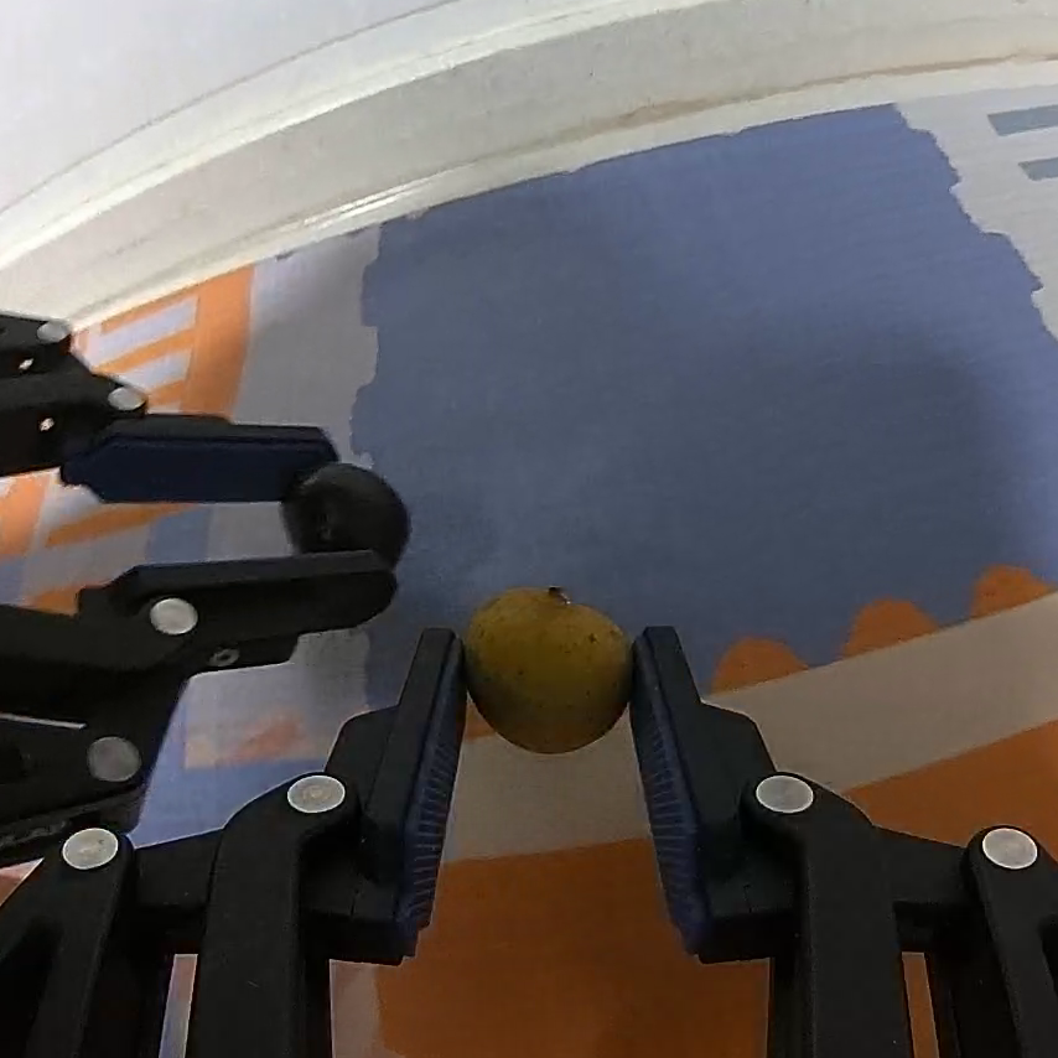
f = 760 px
Across, is the small yellow fruit at (545,663) bigger than 5.1 cm? (yes/no)
no

How far does the small yellow fruit at (545,663) lie from the point of view of this shot? A rough figure will do.
10 cm

